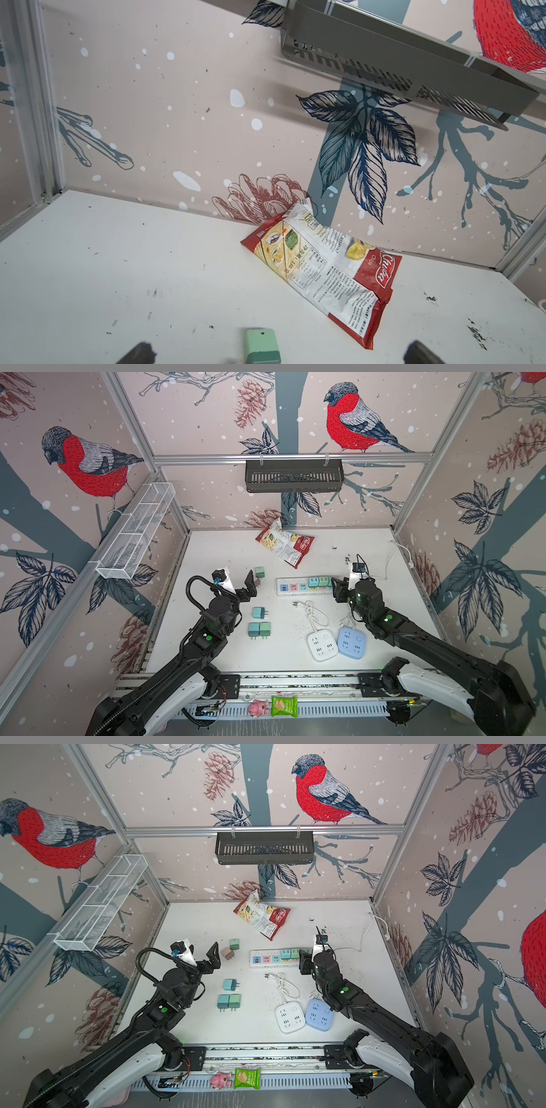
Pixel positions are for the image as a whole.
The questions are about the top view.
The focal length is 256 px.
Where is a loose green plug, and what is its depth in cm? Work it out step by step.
Pixel: (263, 351)
Edges: (244, 356), (280, 355)
Size in pixels = √((280 - 244)² + (356 - 355)²) = 36 px
Actual size ≈ 4.5 cm
Distance = focal length · actual size / size in pixels = 256 · 4.5 / 36 = 32.0 cm
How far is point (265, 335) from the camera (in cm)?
34.1
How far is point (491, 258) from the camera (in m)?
0.76
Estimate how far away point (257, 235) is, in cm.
51.6
